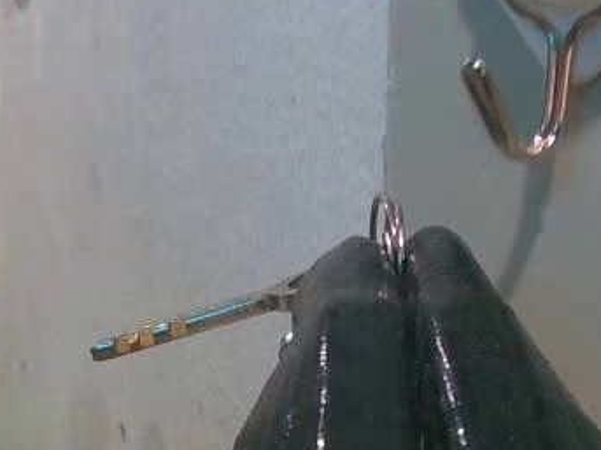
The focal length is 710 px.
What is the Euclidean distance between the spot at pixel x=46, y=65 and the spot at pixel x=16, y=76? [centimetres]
approx. 8.2 cm
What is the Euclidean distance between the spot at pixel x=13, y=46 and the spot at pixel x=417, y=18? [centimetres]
approx. 42.2 cm
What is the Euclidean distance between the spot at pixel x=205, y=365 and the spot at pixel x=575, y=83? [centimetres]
approx. 16.6 cm
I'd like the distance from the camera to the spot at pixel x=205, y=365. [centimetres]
approx. 23.9 cm
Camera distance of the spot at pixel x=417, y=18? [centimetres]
approx. 14.3 cm
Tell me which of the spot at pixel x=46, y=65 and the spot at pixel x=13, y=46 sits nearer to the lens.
the spot at pixel x=46, y=65
